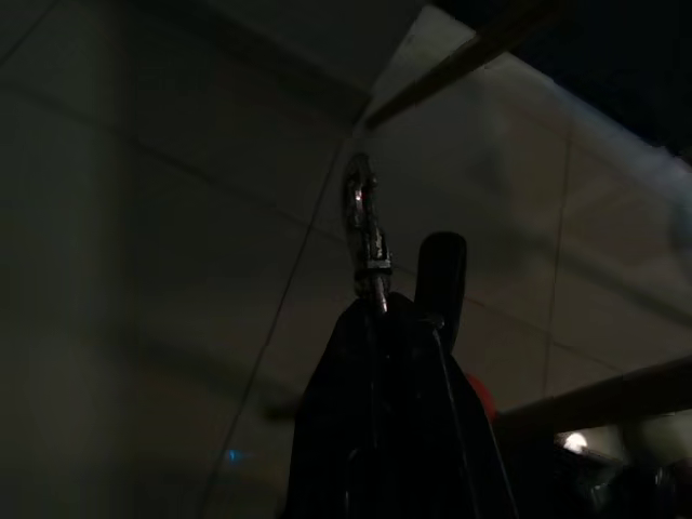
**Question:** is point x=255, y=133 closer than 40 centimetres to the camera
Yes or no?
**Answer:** No

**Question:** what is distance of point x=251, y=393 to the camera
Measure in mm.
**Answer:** 684

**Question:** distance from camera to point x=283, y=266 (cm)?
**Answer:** 78.6

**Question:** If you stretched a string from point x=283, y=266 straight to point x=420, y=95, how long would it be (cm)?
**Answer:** 38.8

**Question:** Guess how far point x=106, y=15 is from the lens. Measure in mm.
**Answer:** 808

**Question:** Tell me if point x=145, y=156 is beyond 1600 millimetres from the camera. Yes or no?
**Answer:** No

